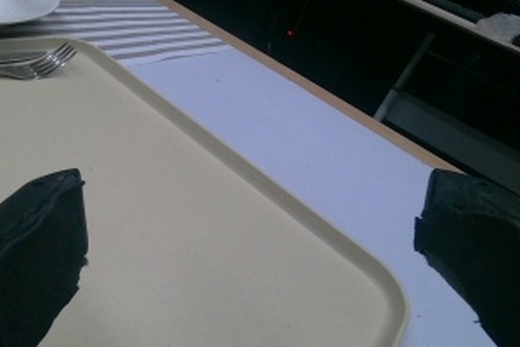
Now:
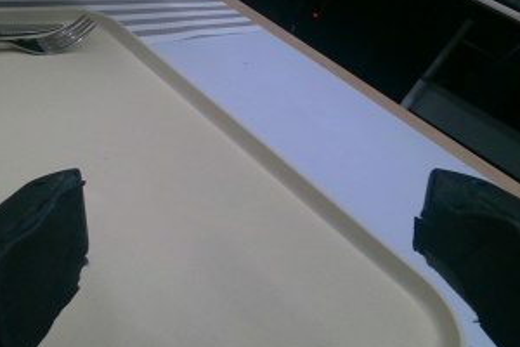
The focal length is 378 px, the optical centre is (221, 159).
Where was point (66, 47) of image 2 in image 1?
[51, 72]
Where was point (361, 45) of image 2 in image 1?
[334, 60]
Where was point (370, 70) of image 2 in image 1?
[344, 83]
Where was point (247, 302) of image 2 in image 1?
[218, 284]
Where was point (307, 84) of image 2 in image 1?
[275, 96]
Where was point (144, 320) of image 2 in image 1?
[128, 300]
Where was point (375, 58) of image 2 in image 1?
[348, 71]
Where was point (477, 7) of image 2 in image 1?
[436, 21]
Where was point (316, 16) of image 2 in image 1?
[291, 34]
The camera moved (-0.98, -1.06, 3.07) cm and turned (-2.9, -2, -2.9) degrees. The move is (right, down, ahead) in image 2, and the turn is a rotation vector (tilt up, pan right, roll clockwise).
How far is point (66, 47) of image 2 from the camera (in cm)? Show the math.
Match in image 1: (51, 72)
Lens distortion: small
Without the rotation = (51, 72) rotated by (2.9, 2, 2.9) degrees = (70, 45)
Disparity in x = 70 - 66 = 4 px, too small to triangulate
Depth by eye: about 30.3 cm
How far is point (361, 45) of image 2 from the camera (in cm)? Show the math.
Match in image 1: (334, 60)
Lens distortion: small
Without the rotation = (334, 60) rotated by (2.9, 2, 2.9) degrees = (356, 44)
Disparity in x = 356 - 361 = -5 px, too small to triangulate
Depth by eye: about 171.0 cm
